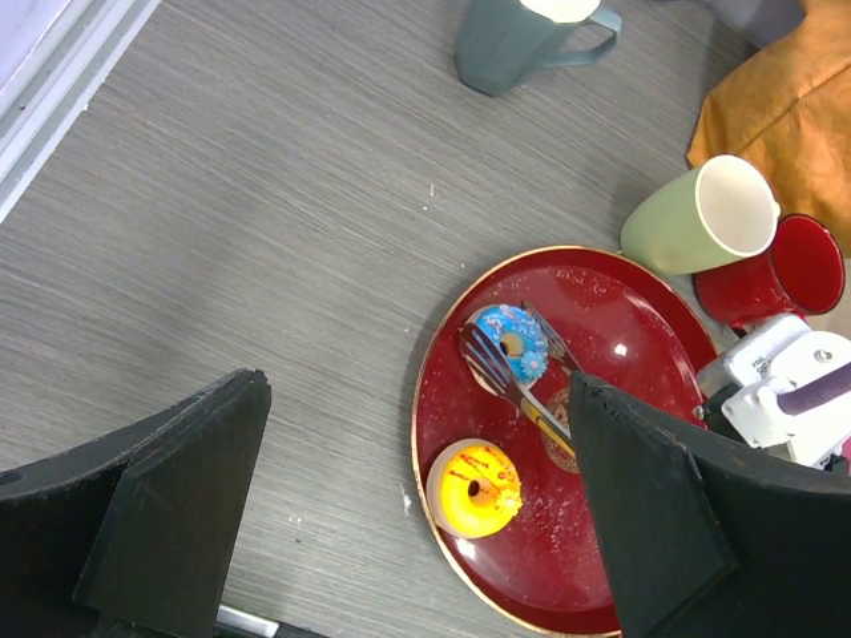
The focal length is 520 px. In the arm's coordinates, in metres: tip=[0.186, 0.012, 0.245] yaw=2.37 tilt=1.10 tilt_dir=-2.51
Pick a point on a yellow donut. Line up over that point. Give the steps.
Yellow donut: pixel (474, 481)
Going straight down, the gripper lands at: (314, 410)
Gap right in the picture ≈ 0.112 m
Gap up in the picture ≈ -0.051 m
Picture right, in the arm's axes = (cos(yaw), sin(yaw)) = (cos(2.37), sin(2.37)) = (-0.717, 0.697)
Picture up, in the arm's axes = (-sin(yaw), cos(yaw)) = (-0.697, -0.717)
Move = gap right · picture right + gap up · picture up = 0.112 · (-0.717, 0.697) + (-0.051) · (-0.697, -0.717) = (-0.045, 0.115) m
Target = tip + move = (0.186, 0.012) + (-0.045, 0.115) = (0.141, 0.127) m
Distance to move = √((-0.045)² + 0.115²) = 0.123 m
Lined up before moving (within 0.02 m)? 0.123 ≥ 0.02, so no
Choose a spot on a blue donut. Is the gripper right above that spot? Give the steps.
Blue donut: pixel (509, 326)
Going straight down, the gripper lands at: (314, 410)
Gap right in the picture ≈ 0.134 m
Gap up in the picture ≈ 0.061 m
Picture right, in the arm's axes = (cos(yaw), sin(yaw)) = (cos(2.37), sin(2.37)) = (-0.717, 0.697)
Picture up, in the arm's axes = (-sin(yaw), cos(yaw)) = (-0.697, -0.717)
Move = gap right · picture right + gap up · picture up = 0.134 · (-0.717, 0.697) + 0.061 · (-0.697, -0.717) = (-0.139, 0.050) m
Target = tip + move = (0.186, 0.012) + (-0.139, 0.050) = (0.047, 0.062) m
Distance to move = √((-0.139)² + 0.050²) = 0.148 m
Lined up (within 0.02 m)? 0.148 ≥ 0.02, so no
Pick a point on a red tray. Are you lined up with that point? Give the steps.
Red tray: pixel (628, 328)
Going straight down, the gripper lands at: (314, 410)
Gap right in the picture ≈ 0.271 m
Gap up in the picture ≈ 0.073 m
Picture right, in the arm's axes = (cos(yaw), sin(yaw)) = (cos(2.37), sin(2.37)) = (-0.717, 0.697)
Picture up, in the arm's axes = (-sin(yaw), cos(yaw)) = (-0.697, -0.717)
Move = gap right · picture right + gap up · picture up = 0.271 · (-0.717, 0.697) + 0.073 · (-0.697, -0.717) = (-0.245, 0.137) m
Target = tip + move = (0.186, 0.012) + (-0.245, 0.137) = (-0.059, 0.149) m
Distance to move = √((-0.245)² + 0.137²) = 0.281 m
Lined up (within 0.02 m)? 0.281 ≥ 0.02, so no
